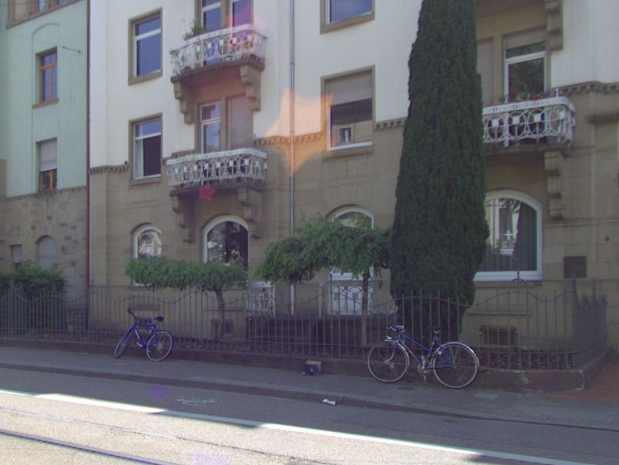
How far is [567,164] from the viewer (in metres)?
16.1

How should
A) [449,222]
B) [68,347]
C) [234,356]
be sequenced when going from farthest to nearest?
1. [68,347]
2. [234,356]
3. [449,222]

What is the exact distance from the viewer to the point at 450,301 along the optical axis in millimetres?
11507

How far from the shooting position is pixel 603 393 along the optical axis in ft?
35.4

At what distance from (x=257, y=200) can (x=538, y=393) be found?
1072 centimetres

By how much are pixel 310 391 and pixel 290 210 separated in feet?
32.1

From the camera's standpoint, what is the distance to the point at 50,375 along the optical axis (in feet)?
39.9

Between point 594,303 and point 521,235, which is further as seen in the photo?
point 521,235

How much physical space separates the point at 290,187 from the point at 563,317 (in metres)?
7.75

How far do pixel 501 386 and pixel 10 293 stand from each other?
13.8m

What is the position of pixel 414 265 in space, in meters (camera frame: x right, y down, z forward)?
(1.74, 0.57, 12.00)

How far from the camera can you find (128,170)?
74.5ft

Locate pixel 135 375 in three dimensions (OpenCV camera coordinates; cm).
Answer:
(-314, 251, 1163)

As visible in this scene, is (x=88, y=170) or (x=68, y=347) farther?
(x=88, y=170)

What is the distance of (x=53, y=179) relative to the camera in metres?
26.4

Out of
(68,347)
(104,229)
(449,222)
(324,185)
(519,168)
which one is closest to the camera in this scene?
(449,222)

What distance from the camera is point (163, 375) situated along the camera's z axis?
11746 millimetres

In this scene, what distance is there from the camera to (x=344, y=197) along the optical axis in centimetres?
1884

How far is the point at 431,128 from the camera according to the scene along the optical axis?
12136 millimetres

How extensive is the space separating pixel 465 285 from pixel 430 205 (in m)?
1.43

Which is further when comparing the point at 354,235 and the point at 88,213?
the point at 88,213

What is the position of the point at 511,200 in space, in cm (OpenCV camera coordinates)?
(469, -71, 1730)

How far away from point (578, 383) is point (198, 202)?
1271cm
